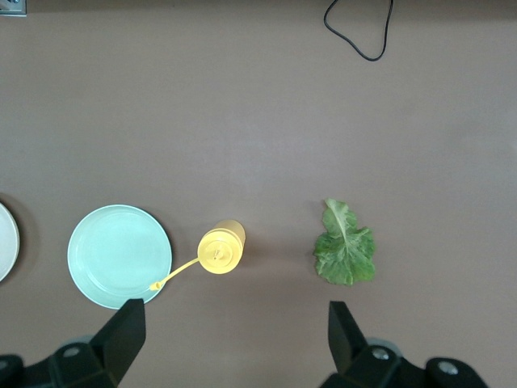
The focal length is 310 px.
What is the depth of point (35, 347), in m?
0.618
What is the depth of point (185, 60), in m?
0.600
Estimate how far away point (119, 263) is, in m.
0.605
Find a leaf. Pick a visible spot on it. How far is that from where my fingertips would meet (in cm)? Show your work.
Where the fingertips would meet: at (239, 309), depth: about 16.4 cm
Leaf: at (345, 246), depth: about 58.5 cm
Ahead = object depth - fingertip depth = 58.5 - 16.4 = 42.1 cm
Right of the fingertips: about 17.0 cm
Down from the fingertips: about 3.7 cm
Distance = sqrt(ahead^2 + right^2 + down^2) = sqrt(42.1^2 + 17.0^2 + 3.7^2) = 45.6 cm
